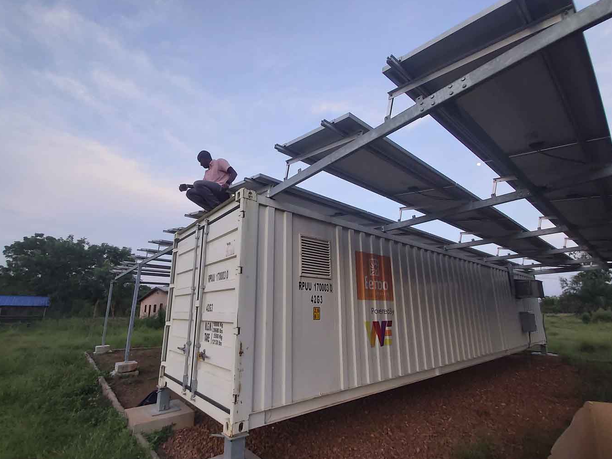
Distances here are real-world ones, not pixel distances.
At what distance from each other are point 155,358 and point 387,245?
8.93 meters

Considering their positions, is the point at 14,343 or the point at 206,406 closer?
the point at 206,406

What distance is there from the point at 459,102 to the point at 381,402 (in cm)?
499

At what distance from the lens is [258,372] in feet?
10.4

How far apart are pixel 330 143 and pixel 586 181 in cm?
369

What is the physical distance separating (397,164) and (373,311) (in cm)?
210

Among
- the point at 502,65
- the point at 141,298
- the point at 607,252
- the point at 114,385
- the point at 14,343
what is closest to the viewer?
the point at 502,65

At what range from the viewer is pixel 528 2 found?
225 cm

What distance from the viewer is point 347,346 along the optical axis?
13.4 ft

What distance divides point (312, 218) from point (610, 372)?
9.09 m

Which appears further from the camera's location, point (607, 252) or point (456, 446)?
point (607, 252)

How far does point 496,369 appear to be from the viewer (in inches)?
340

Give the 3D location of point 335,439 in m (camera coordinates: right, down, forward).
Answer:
(0.39, 2.81, 4.22)

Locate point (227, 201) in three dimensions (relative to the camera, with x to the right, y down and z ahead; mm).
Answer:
(-916, -325, 3682)

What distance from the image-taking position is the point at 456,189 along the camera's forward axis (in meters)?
4.86

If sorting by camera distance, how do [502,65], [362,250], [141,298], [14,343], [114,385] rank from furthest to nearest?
[141,298], [14,343], [114,385], [362,250], [502,65]

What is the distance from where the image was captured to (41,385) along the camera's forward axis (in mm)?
6381

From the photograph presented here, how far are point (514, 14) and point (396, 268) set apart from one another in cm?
364

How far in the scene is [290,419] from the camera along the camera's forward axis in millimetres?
4847

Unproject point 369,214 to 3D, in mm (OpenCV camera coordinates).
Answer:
(1144, -274, 5679)

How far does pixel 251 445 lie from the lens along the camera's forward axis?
4.05 metres

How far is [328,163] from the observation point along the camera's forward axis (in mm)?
3370

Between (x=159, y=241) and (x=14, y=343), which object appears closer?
(x=159, y=241)
